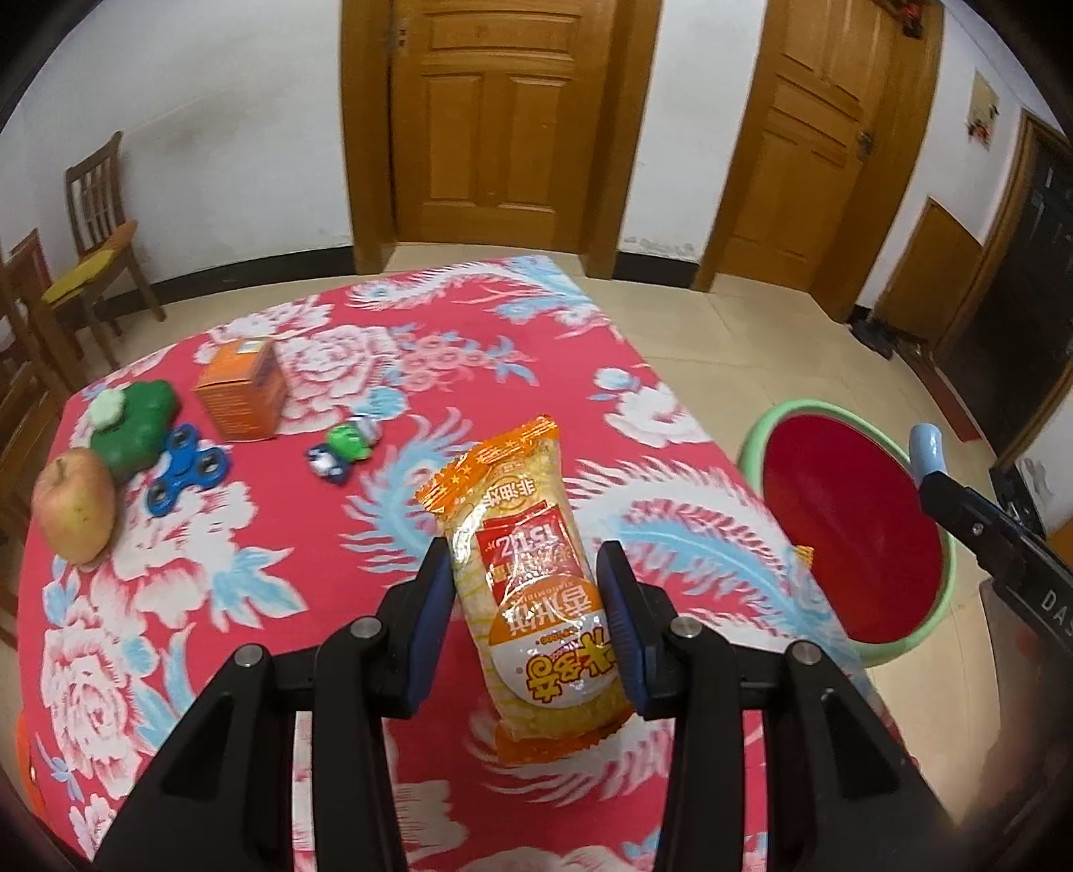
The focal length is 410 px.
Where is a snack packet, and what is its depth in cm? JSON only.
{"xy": [532, 590], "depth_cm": 10.2}
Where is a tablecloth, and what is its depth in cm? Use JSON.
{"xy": [281, 563], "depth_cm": 17.7}
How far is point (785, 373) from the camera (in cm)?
125.0
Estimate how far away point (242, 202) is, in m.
1.059
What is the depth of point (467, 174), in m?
1.354
